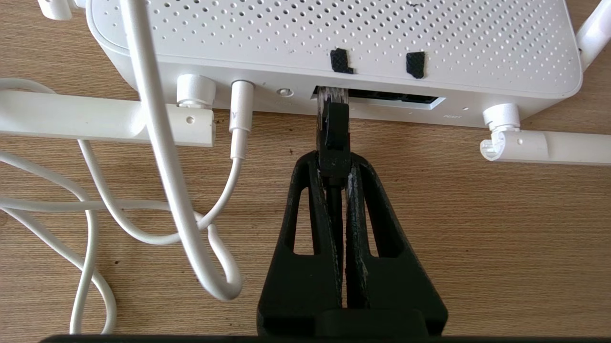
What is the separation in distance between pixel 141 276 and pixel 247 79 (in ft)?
0.293

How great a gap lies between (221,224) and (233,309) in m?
0.036

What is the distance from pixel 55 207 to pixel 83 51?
75 mm

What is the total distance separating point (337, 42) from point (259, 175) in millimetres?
66

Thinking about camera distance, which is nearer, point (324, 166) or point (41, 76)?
point (324, 166)

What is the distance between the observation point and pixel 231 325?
12.4cm

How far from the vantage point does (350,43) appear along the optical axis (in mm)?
120

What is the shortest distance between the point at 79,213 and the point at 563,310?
0.227 meters

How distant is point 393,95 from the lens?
137 mm

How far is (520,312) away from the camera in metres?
0.145

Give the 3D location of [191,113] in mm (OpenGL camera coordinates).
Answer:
(-43, 23, -114)

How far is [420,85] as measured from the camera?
0.402ft

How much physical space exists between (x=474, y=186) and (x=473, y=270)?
0.044 metres

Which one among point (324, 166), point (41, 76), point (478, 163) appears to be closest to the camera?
point (324, 166)

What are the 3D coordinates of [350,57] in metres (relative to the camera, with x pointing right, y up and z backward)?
(0.017, 0.046, -0.119)

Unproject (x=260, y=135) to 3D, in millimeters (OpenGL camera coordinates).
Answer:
(-22, 19, -147)

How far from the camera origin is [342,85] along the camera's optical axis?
12.2cm

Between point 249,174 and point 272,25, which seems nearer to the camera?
point 272,25

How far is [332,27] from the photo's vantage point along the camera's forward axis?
0.119 meters

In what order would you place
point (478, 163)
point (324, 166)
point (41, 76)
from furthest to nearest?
1. point (478, 163)
2. point (41, 76)
3. point (324, 166)

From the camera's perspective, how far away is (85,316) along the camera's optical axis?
116 millimetres

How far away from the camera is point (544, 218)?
164mm
